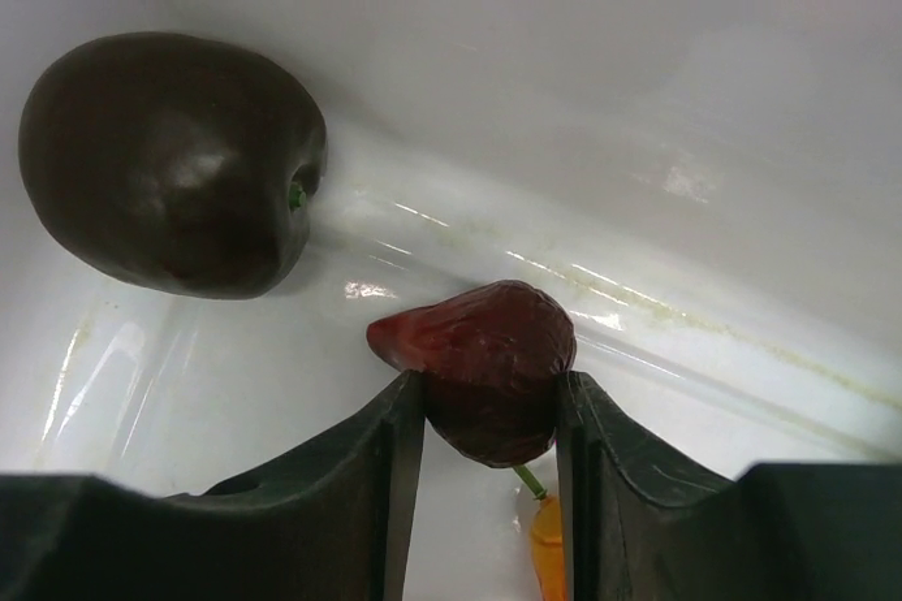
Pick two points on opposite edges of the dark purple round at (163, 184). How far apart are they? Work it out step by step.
True size ≈ 5.7 cm
Opposite edges: (141, 285), (197, 37)
Apparent size = √((197 - 141)² + (285 - 37)²) = 254 px
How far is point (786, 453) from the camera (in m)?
0.197
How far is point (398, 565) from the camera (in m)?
0.102
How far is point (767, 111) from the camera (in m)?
0.186
